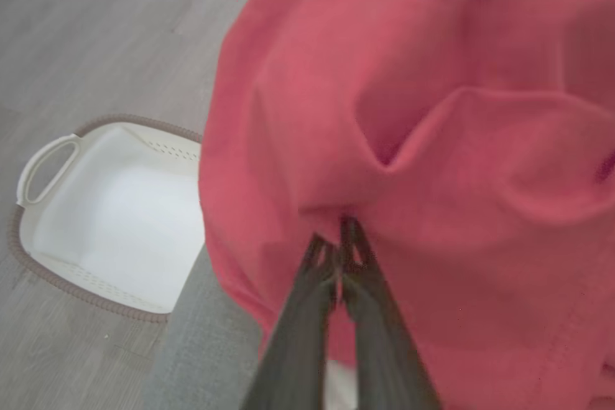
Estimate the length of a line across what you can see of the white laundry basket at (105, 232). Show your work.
Real span ≈ 25.5 cm
Endpoints: (86, 300), (138, 117)
Apparent span = √((138 - 86)² + (300 - 117)²) = 190 px
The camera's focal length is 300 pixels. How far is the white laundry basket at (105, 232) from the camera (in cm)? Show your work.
Depth = focal length · real span / apparent span = 300 · 25.5 / 190 = 40.3 cm
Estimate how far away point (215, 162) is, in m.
0.124
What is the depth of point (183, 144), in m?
0.440
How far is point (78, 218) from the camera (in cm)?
42.2
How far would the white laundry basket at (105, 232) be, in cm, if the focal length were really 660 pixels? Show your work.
Depth = focal length · real span / apparent span = 660 · 25.5 / 190 = 88.6 cm
